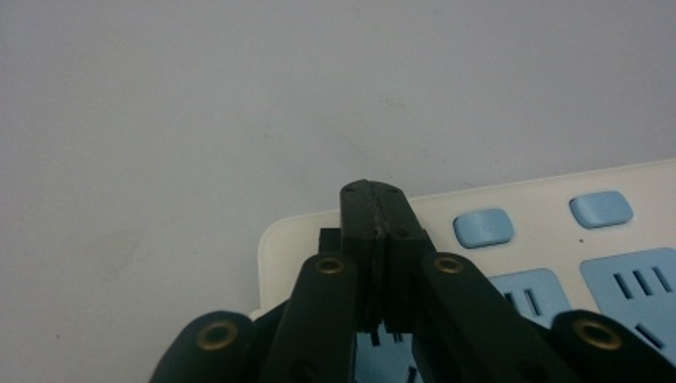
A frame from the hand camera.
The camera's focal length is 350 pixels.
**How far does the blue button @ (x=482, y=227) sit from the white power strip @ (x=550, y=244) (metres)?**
0.023 metres

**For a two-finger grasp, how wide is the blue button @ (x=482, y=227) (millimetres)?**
11 millimetres

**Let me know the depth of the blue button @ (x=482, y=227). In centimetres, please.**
11.2 centimetres

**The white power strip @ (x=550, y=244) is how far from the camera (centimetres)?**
11.1 centimetres

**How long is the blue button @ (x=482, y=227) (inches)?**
0.7 inches

